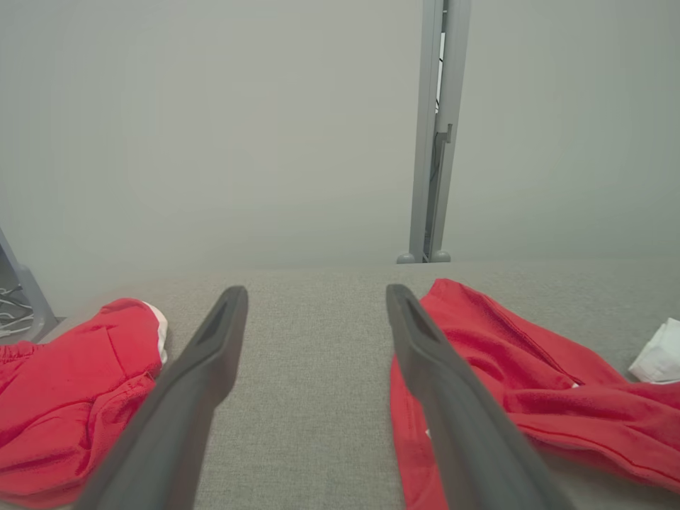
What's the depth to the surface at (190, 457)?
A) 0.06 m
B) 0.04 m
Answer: A)
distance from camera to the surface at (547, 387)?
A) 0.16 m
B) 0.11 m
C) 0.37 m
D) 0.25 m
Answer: D)
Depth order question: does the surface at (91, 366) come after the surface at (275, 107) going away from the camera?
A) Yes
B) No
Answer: B)
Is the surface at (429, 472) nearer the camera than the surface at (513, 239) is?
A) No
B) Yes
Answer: B)
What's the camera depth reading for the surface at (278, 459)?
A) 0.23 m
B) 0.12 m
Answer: A)
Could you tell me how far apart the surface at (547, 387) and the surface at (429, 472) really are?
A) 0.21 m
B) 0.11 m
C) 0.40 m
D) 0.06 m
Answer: B)
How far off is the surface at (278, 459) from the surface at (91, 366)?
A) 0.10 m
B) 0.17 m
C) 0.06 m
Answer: B)
